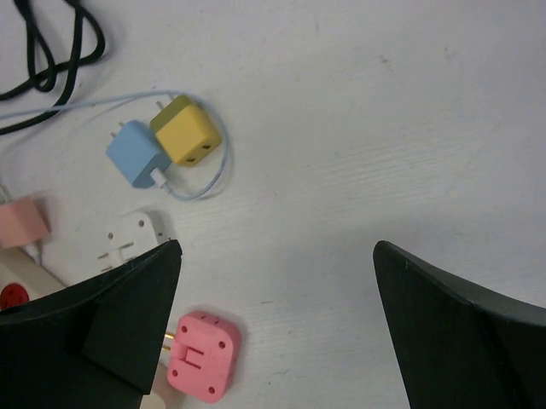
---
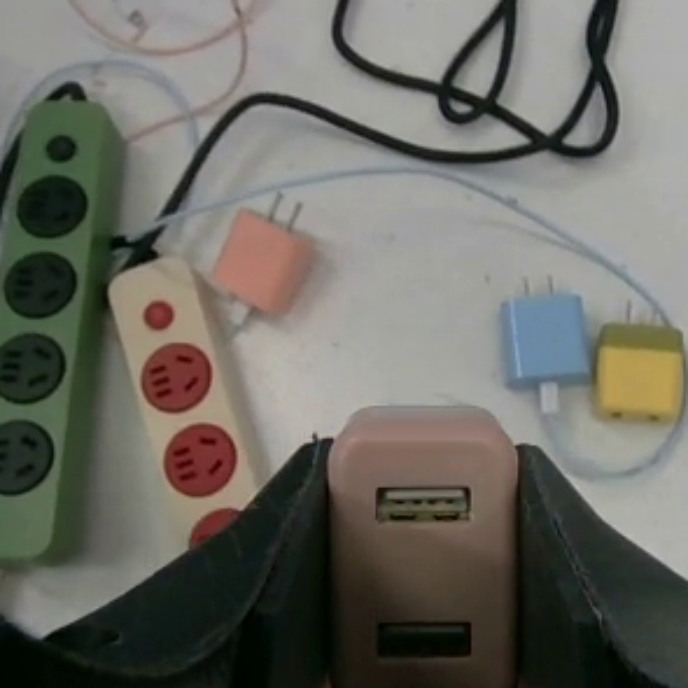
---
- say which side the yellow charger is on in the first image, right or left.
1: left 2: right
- 1
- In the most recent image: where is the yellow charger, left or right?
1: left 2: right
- 2
